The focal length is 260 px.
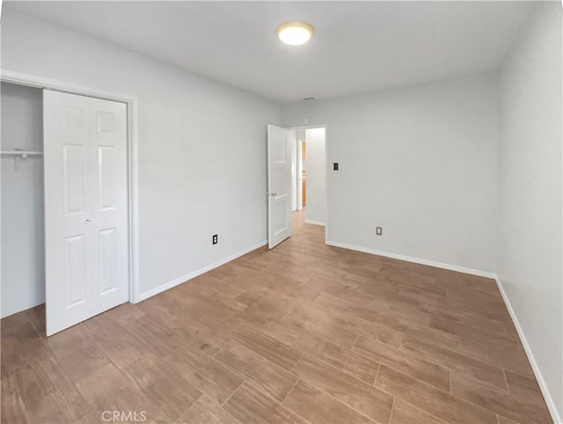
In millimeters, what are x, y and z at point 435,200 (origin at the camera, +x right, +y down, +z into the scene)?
(2074, -160, 3547)

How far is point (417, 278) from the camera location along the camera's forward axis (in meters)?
3.23

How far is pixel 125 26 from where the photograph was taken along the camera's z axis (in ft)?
6.73

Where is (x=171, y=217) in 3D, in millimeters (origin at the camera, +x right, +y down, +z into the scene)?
(-1227, 64, 2941)

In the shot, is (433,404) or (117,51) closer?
(433,404)

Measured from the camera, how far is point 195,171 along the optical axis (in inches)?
125

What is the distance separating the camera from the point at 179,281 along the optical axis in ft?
10.0

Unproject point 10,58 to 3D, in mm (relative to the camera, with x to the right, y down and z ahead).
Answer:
(-1872, -1062, 1816)

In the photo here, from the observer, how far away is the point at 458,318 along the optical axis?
237 centimetres

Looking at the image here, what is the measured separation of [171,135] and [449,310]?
3.33 m

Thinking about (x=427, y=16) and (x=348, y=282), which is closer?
(x=427, y=16)

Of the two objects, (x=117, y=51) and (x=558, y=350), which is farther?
(x=117, y=51)

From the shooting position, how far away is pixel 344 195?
14.2 feet

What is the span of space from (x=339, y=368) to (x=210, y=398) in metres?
0.84

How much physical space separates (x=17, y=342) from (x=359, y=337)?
105 inches

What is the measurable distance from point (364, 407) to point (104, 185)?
104 inches

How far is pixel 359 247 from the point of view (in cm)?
429

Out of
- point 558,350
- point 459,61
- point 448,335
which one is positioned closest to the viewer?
point 558,350

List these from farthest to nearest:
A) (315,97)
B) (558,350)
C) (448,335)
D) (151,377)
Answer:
(315,97) → (448,335) → (151,377) → (558,350)

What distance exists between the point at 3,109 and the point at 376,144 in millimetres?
4157

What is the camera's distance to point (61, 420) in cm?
141

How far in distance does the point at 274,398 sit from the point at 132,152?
2.37 m

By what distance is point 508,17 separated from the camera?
1.94 meters
